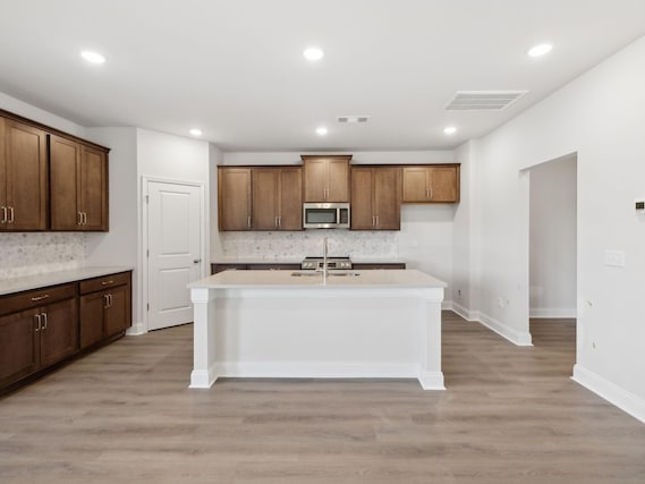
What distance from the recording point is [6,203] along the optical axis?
3.24 m

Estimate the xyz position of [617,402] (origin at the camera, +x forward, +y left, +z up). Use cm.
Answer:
(271, -221, -121)

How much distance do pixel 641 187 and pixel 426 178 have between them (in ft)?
10.5

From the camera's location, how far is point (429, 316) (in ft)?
10.1

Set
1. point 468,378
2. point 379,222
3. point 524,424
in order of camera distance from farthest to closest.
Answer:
point 379,222 → point 468,378 → point 524,424

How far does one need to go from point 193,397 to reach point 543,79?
4020 millimetres

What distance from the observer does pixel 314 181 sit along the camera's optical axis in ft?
18.3

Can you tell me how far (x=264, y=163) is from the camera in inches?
236

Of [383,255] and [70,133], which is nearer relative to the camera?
[70,133]

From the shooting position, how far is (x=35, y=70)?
309cm

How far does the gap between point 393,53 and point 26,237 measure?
160 inches

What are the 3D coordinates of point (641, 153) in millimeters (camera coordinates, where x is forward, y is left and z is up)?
(2528, -2234, 620)

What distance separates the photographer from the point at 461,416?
8.44 ft

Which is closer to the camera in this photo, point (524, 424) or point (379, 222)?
point (524, 424)

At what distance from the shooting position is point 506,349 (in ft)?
13.2

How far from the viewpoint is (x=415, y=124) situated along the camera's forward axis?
4503mm

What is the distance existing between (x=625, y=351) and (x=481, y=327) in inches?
90.6

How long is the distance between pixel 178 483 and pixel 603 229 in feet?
11.3

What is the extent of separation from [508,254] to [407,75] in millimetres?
2530

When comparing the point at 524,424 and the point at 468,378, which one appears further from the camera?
the point at 468,378

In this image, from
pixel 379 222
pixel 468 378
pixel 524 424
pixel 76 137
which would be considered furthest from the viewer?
pixel 379 222

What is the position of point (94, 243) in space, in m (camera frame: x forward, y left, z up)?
(4.70, 2.92, -0.01)

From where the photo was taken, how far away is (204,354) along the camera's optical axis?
10.2ft
